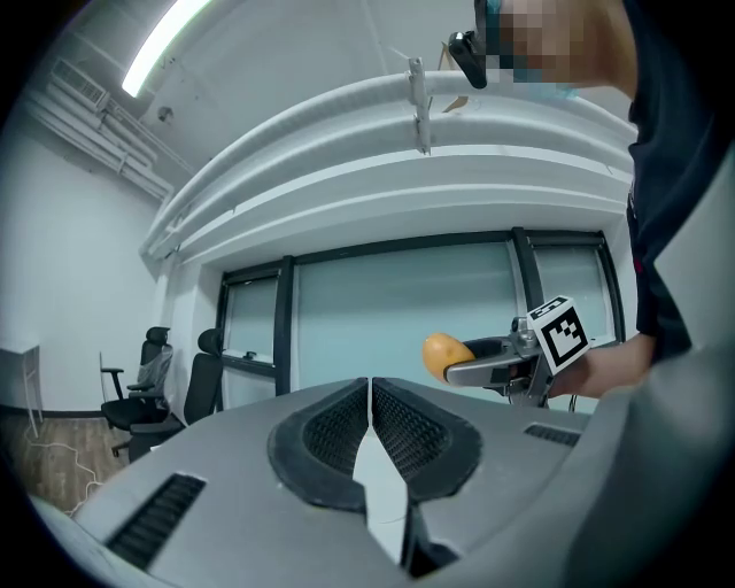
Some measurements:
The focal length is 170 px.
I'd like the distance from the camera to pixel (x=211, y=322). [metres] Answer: Approximately 1.405 m.
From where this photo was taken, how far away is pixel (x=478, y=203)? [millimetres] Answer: Maybe 753 mm.
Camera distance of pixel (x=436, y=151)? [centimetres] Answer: Depth: 72.7 cm.
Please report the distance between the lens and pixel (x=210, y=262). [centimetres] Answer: Somewhere near 131.2 cm.
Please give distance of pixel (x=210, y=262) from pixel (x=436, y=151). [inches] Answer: roughly 79.3 in
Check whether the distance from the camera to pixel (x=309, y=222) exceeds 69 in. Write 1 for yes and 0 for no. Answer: 0
